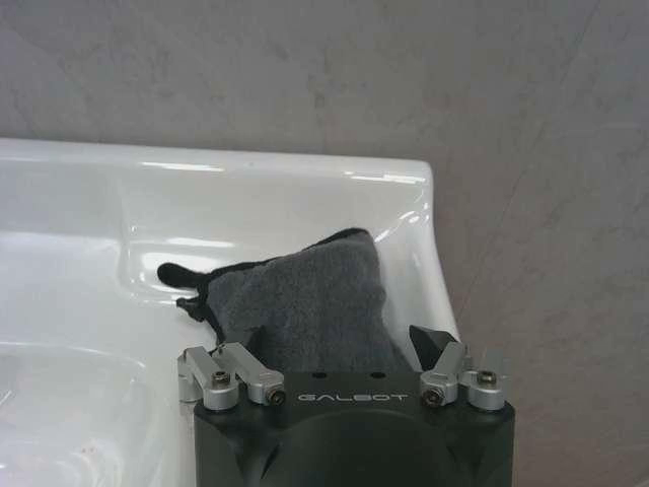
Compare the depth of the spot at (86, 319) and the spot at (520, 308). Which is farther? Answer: The spot at (520, 308).
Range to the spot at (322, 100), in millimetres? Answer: Approximately 252 millimeters.
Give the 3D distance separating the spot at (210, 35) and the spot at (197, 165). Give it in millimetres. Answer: Approximately 80 millimeters.
